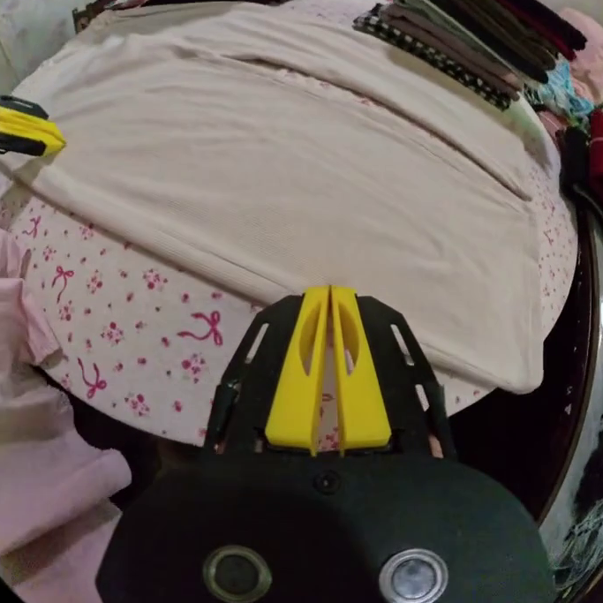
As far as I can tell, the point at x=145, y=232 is eighteen centimetres from the camera.
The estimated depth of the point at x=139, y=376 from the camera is sixteen centimetres.
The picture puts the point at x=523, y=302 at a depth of twenty-one centimetres.
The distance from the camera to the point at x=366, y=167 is twenty-two centimetres.
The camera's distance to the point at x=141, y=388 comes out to sixteen centimetres.
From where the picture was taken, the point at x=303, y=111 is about twenty-three centimetres away.
